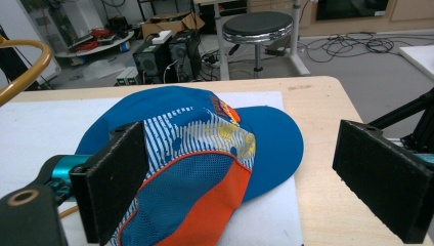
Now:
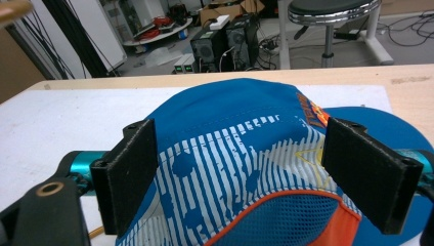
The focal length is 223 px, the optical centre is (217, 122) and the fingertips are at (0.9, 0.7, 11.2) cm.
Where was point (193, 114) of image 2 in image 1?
[138, 110]
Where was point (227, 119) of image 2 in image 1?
[161, 110]
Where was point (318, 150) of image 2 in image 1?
[219, 128]
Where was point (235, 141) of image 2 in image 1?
[165, 122]
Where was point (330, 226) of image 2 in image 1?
[229, 174]
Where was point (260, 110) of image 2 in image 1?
[181, 104]
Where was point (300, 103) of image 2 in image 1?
[212, 101]
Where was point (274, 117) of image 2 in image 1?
[190, 108]
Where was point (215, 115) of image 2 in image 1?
[152, 108]
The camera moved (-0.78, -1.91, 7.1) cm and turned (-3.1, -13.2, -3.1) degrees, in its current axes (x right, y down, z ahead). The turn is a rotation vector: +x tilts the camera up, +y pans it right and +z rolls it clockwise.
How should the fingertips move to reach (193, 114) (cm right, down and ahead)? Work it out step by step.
In image 1: (138, 110)
Lens distortion: small
With the camera's turn undone = (138, 110) rotated by (3.1, 13.2, 3.1) degrees = (193, 96)
Parallax in y = 96 - 114 = -18 px
Pixels from centre = 96 - 122 = -26 px
Depth = (focal length * move down - pixels from centre * move ahead) / parallax = (223 * (-1.91) - (-26) * 7.1) / (-18) = (-425.93 - (-184.6)) / (-18) = -241.33 / (-18) = 13.4 cm
Right of the camera = (x - centre x) * depth / focal length = (193 - 217) * 13.4 / 223 = -1.4 cm
Down from the camera = (y - centre y) * depth / focal length = (114 - 122) * 13.4 / 223 = -0.5 cm
From the fingertips = (right, down, depth) - fingertips = (-1.4, -0.5, 13.4) - (0.9, 0.7, 11.2) = (-2.3, -1.2, 2.2) cm
Is that point where the fingertips would close? no
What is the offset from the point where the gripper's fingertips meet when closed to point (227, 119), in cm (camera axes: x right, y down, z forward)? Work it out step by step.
In image 1: (161, 110)
Lens distortion: small
With the camera's turn undone = (161, 110) rotated by (3.1, 13.2, 3.1) degrees = (214, 97)
Parallax in y = 97 - 119 = -22 px
Pixels from centre = 97 - 122 = -25 px
Depth = (focal length * move down - pixels from centre * move ahead) / parallax = (223 * (-1.91) - (-25) * 7.1) / (-22) = (-425.93 - (-177.5)) / (-22) = -248.43 / (-22) = 11.3 cm
Right of the camera = (x - centre x) * depth / focal length = (227 - 217) * 11.3 / 223 = 0.5 cm
Down from the camera = (y - centre y) * depth / focal length = (119 - 122) * 11.3 / 223 = -0.2 cm
From the fingertips = (right, down, depth) - fingertips = (0.5, -0.2, 11.3) - (0.9, 0.7, 11.2) = (-0.4, -0.9, 0.1) cm
Is that point where the fingertips would close? yes
